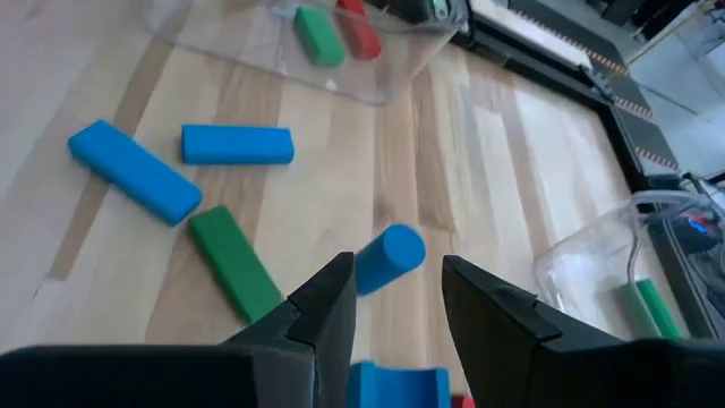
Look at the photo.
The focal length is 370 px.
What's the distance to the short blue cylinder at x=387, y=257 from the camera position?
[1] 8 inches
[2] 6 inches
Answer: 1
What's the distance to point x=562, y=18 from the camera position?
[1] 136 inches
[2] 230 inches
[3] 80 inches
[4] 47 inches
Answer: 1
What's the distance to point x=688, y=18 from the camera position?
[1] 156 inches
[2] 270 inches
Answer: 1
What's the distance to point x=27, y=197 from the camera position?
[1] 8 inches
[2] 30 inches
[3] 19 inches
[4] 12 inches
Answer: 1
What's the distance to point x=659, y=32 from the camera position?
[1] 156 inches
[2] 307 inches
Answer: 1
